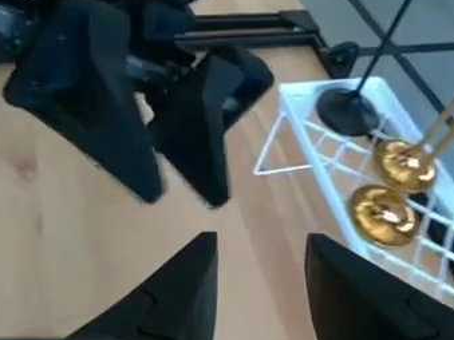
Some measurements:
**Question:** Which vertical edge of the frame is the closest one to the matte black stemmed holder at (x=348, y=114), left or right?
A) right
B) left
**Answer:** A

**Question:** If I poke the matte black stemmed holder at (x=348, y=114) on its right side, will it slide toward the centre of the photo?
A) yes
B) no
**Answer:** A

